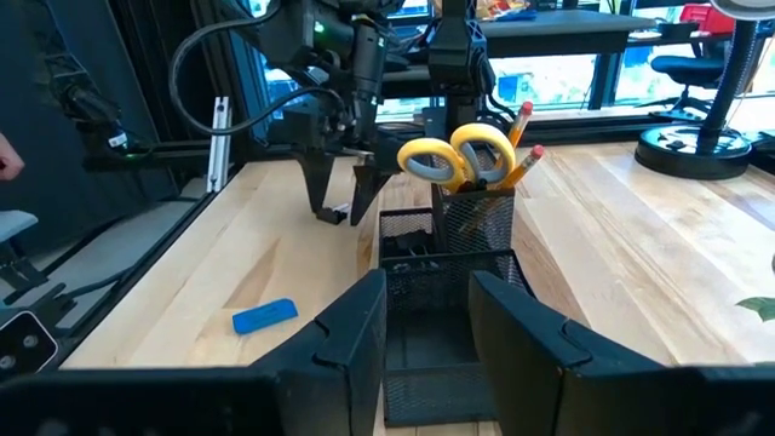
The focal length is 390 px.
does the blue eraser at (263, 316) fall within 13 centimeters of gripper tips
No.
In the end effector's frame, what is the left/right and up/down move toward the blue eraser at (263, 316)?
Left 11.9 centimeters, down 13.4 centimeters.
